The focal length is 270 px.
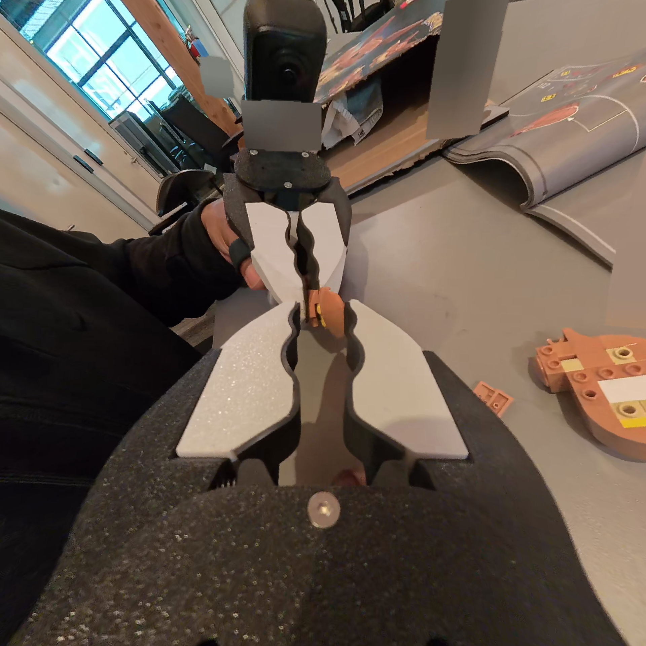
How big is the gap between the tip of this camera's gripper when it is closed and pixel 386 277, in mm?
108

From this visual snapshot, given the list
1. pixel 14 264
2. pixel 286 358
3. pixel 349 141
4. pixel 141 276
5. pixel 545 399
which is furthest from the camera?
pixel 349 141

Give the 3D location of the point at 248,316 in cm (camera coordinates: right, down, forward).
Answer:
(-8.4, -0.7, 30.6)

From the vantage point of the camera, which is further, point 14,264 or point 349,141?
point 349,141

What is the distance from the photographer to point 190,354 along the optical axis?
326 mm

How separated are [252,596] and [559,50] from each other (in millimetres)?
475

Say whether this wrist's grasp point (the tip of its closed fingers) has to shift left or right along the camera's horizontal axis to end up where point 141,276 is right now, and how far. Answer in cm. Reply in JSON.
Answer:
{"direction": "left", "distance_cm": 21.5}

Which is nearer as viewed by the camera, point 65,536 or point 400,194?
point 65,536

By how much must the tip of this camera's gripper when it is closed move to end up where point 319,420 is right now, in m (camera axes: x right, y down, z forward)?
(-0.002, 0.078, 0.046)

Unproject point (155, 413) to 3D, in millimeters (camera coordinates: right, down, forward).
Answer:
(-44, 24, 71)

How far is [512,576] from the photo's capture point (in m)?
0.04

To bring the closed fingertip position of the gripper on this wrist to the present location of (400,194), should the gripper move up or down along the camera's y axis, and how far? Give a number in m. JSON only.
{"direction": "up", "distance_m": 0.126}

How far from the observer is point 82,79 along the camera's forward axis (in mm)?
3491

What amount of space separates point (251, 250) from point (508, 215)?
7.46 inches

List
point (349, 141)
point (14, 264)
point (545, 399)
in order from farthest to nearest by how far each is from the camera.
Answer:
point (349, 141)
point (14, 264)
point (545, 399)

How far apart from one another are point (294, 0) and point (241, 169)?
90 millimetres

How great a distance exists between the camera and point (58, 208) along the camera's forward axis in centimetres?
207.2

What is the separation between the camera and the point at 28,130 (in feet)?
7.08

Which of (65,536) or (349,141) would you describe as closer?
(65,536)

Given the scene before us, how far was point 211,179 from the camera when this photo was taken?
1.656 feet

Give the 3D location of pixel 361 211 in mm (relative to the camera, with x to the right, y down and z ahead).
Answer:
(43, -126, 305)

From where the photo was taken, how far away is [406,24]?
34.0 centimetres

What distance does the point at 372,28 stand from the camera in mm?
426

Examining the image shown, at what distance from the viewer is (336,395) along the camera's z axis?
194 mm

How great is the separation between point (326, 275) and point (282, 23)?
0.425 ft

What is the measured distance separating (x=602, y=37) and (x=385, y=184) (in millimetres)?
230

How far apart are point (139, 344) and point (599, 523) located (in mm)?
334
